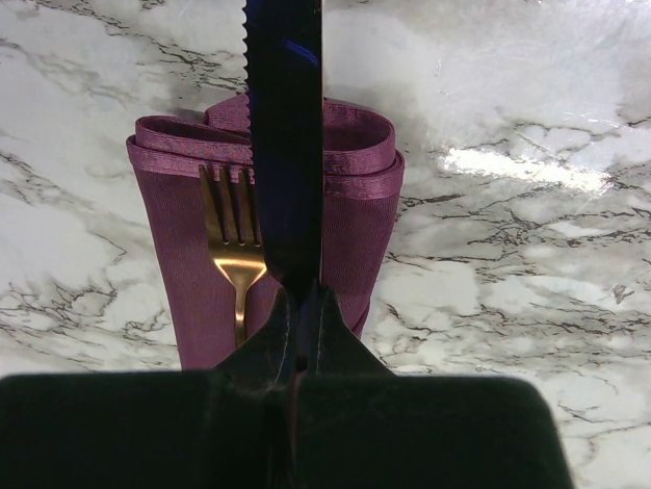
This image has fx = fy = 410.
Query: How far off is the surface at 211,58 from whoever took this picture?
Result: 12.9 centimetres
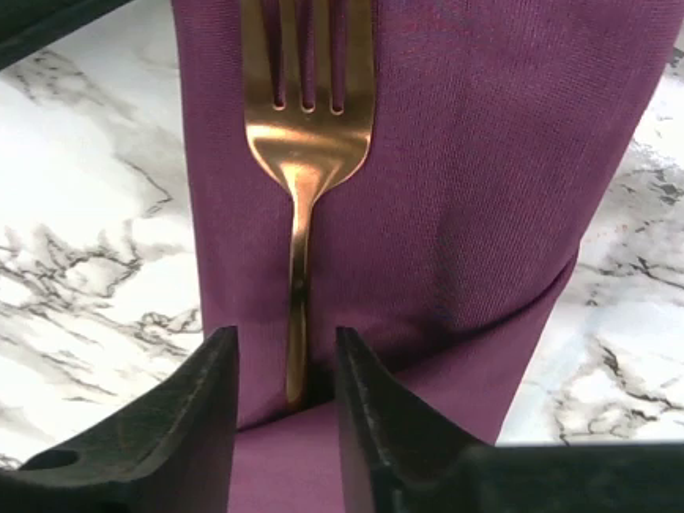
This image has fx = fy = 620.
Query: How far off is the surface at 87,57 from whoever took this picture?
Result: 14.1 centimetres
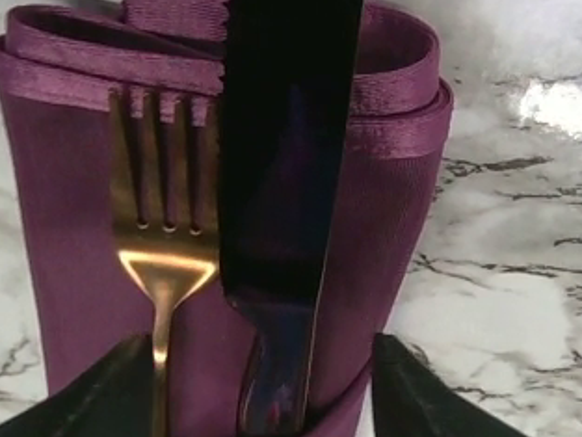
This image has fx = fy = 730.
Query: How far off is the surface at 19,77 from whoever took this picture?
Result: 13.7 centimetres
